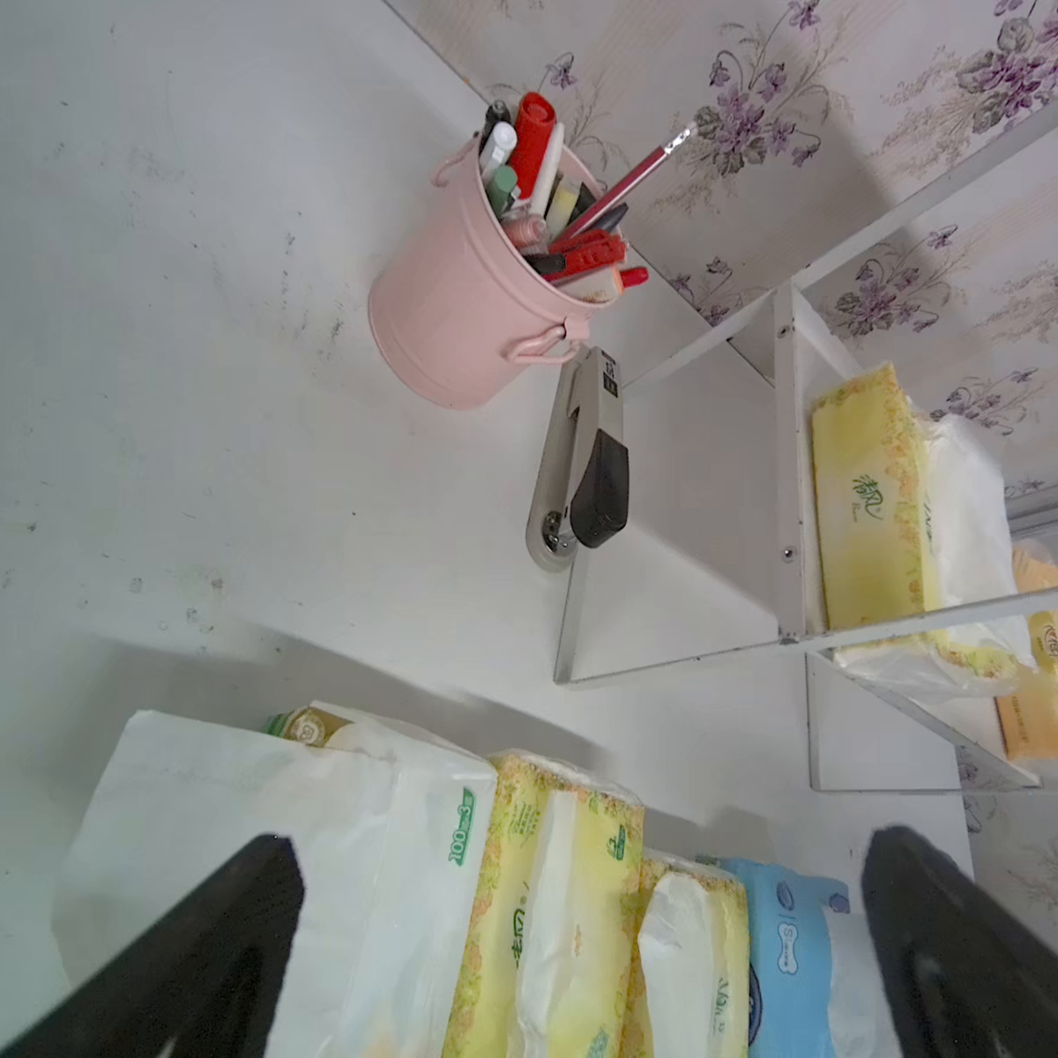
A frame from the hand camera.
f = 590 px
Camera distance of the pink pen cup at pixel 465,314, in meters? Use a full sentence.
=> Along the camera's viewing axis, the pink pen cup at pixel 465,314 is 0.292 m out.
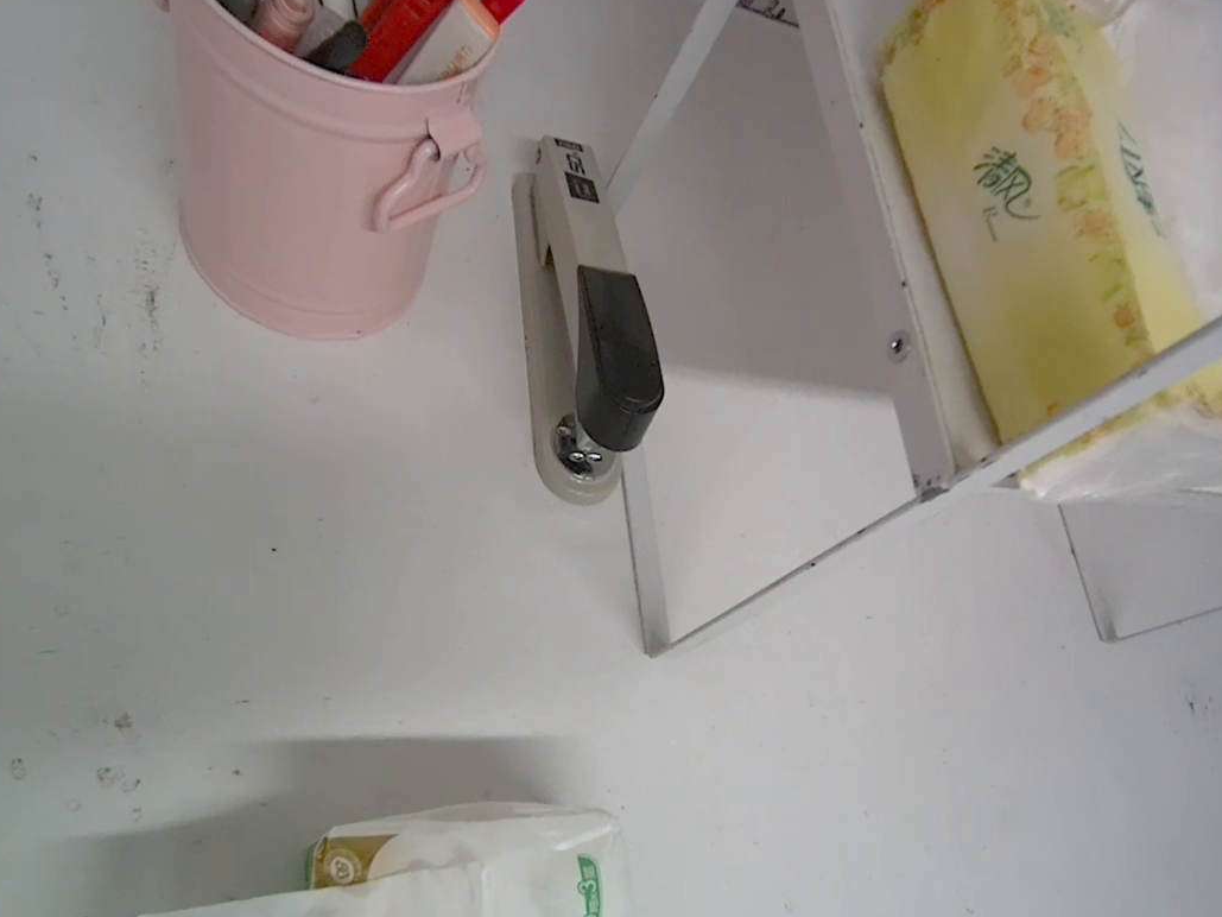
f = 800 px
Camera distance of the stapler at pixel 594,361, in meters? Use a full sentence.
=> Along the camera's viewing axis, the stapler at pixel 594,361 is 0.291 m out.
